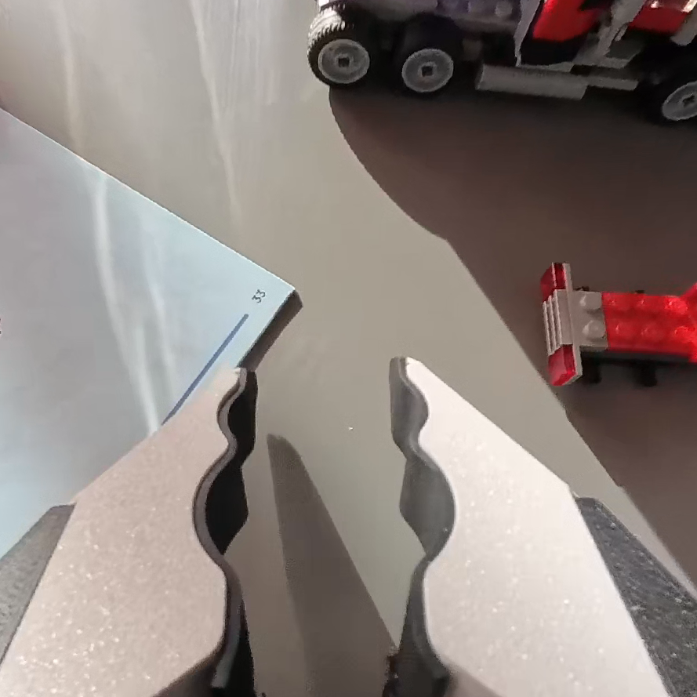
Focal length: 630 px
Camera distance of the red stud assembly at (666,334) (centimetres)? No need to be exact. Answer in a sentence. The camera sees the red stud assembly at (666,334) at a depth of 17 centimetres.
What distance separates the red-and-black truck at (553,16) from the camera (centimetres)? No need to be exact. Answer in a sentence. The camera sees the red-and-black truck at (553,16) at a depth of 18 centimetres.
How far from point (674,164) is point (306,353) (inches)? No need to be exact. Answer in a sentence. The actual distance between point (306,353) and point (674,164) is close to 5 inches.
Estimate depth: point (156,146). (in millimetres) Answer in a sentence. In camera coordinates, point (156,146) has a depth of 186 millimetres.
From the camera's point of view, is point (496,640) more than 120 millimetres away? no
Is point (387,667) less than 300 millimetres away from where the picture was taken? yes
